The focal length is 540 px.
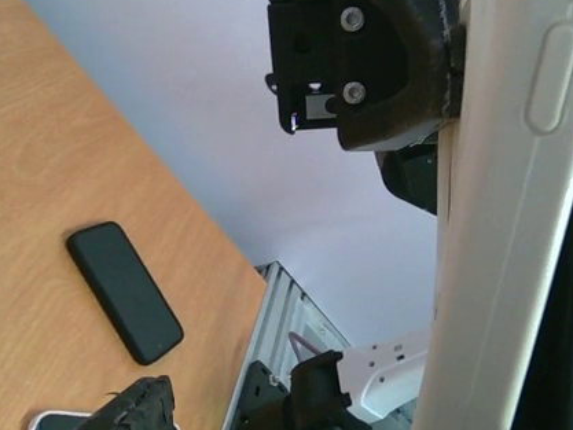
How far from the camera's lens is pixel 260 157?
2.518 ft

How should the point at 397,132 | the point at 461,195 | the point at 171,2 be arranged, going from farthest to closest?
the point at 171,2
the point at 397,132
the point at 461,195

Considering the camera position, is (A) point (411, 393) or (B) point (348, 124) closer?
(B) point (348, 124)

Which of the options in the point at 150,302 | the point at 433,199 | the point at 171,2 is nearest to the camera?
the point at 433,199

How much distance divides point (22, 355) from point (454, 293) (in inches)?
17.64

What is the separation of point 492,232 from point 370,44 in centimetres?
11.0

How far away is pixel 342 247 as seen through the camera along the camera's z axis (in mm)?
831

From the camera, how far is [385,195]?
77.4 cm

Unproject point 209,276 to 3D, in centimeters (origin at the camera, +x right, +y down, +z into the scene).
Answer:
(-9.8, 7.9, 69.4)

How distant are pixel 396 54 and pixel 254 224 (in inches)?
26.61

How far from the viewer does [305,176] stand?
775 mm

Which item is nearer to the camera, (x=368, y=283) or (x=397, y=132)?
(x=397, y=132)

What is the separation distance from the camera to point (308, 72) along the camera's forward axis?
0.599ft

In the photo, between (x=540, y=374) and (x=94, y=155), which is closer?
(x=540, y=374)

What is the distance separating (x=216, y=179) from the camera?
0.791 m

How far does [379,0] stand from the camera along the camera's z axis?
0.429 feet

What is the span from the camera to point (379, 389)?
49.1 centimetres

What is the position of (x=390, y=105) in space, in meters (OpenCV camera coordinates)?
(0.027, -0.028, 0.136)

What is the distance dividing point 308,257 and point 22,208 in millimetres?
448

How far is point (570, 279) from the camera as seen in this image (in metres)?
0.064

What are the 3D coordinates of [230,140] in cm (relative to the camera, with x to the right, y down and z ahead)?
(-7.9, -10.4, 76.0)

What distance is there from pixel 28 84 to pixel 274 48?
19.98 inches

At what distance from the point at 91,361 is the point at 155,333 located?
0.259 feet
